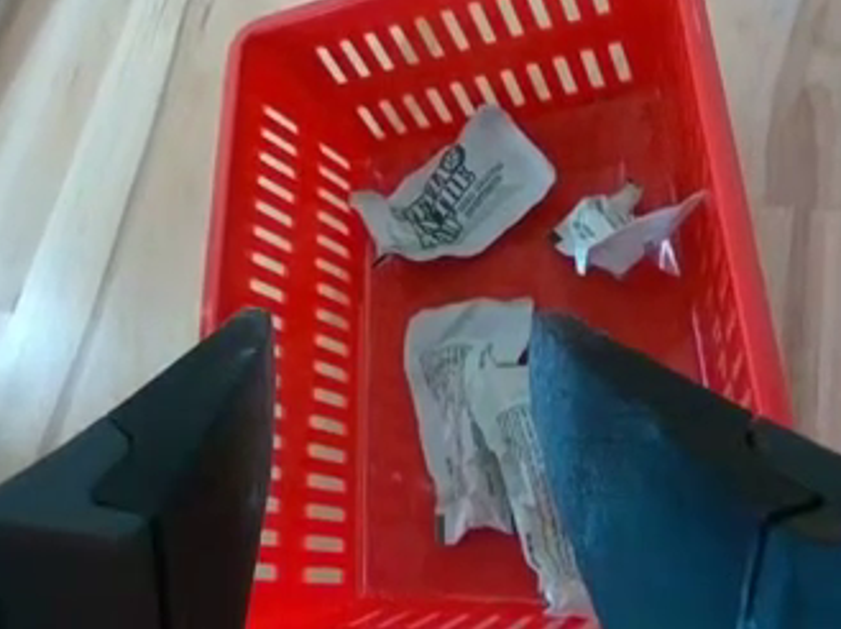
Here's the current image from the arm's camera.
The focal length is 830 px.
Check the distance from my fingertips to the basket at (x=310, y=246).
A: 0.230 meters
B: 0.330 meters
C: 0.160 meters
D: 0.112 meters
D: 0.112 meters
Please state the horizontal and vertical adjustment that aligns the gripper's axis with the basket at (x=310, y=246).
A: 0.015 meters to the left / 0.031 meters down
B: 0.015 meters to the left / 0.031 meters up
A: 0.015 meters to the left / 0.031 meters down
